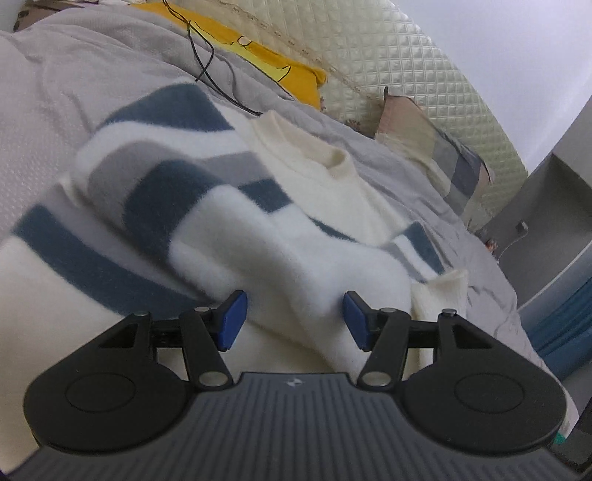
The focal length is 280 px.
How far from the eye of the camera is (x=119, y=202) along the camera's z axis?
5.49 inches

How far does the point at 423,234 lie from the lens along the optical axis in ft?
1.398

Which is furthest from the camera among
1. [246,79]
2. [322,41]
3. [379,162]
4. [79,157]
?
[322,41]

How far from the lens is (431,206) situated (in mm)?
747

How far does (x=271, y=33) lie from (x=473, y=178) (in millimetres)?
969

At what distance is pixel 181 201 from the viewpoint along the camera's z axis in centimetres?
14.4

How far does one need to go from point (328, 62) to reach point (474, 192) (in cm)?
81.2

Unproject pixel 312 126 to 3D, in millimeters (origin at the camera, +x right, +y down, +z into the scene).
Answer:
(28, -220, 534)

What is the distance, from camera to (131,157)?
0.147m

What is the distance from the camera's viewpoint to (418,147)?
0.848m

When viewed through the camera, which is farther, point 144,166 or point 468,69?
point 468,69

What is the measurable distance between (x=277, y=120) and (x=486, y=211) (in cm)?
133.8

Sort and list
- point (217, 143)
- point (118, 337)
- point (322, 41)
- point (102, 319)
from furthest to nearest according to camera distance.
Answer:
point (322, 41)
point (217, 143)
point (102, 319)
point (118, 337)

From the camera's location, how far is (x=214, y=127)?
242 mm

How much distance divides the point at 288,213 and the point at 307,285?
0.365ft

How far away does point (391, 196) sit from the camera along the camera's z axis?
0.582m

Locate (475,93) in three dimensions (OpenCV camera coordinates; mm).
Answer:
(742, -591, 870)

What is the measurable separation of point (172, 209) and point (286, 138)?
0.302m

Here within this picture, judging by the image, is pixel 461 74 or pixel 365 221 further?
pixel 461 74

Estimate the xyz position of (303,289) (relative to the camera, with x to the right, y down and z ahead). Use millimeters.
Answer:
(3, 27, 137)

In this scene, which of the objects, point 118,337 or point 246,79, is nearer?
point 118,337

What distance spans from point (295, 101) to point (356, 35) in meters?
0.482

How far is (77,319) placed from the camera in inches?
3.97
